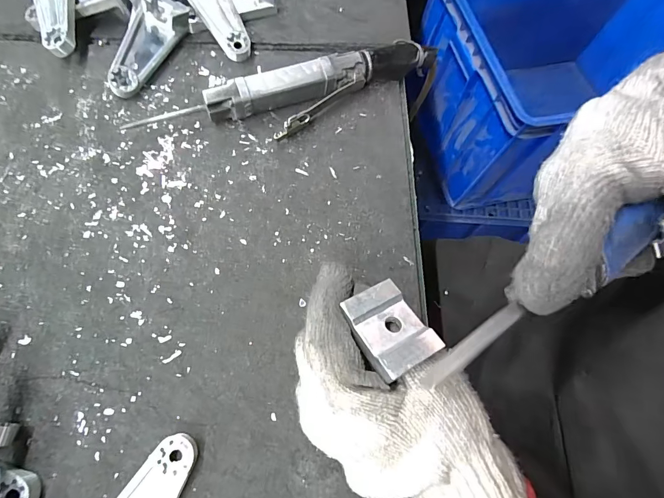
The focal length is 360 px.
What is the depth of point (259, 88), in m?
0.308
